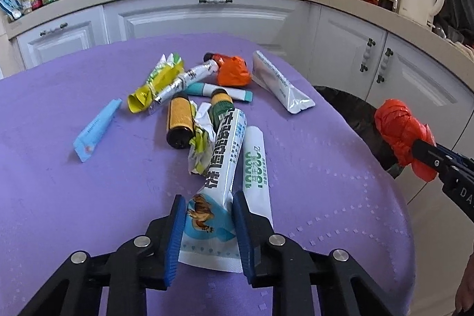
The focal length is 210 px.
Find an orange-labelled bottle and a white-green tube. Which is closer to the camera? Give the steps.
Orange-labelled bottle: pixel (179, 123), depth ≈ 17.7 cm
White-green tube: pixel (256, 164), depth ≈ 15.5 cm
Compare the depths: 15.5 < 17.7
Closer: white-green tube
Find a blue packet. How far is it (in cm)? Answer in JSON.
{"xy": [98, 130], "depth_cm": 18.9}
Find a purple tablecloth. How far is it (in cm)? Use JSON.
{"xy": [32, 192], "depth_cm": 14.3}
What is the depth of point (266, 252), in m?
0.07
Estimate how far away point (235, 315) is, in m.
0.09
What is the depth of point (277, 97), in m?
0.24
